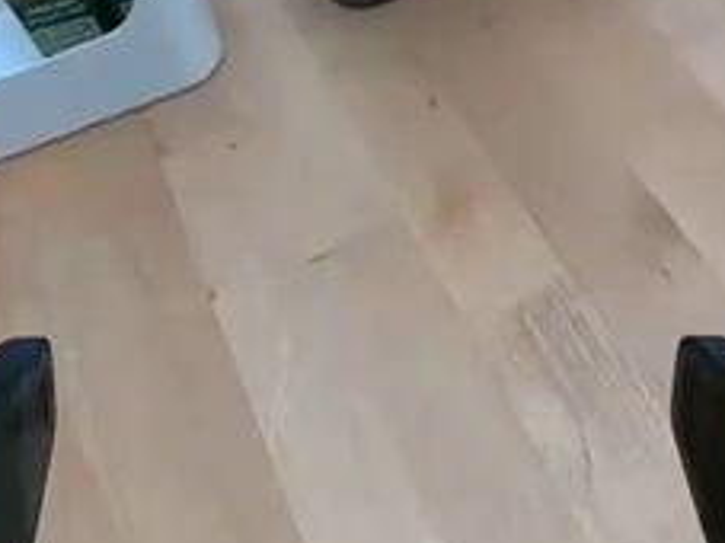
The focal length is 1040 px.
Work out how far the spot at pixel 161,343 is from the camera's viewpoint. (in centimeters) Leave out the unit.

45.7

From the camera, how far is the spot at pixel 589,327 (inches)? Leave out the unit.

16.3

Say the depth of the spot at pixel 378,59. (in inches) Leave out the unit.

20.3

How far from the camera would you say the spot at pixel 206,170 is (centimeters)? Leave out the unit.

50.5

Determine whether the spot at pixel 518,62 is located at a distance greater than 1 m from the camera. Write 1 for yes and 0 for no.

0

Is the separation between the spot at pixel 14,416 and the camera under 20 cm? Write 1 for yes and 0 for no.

1

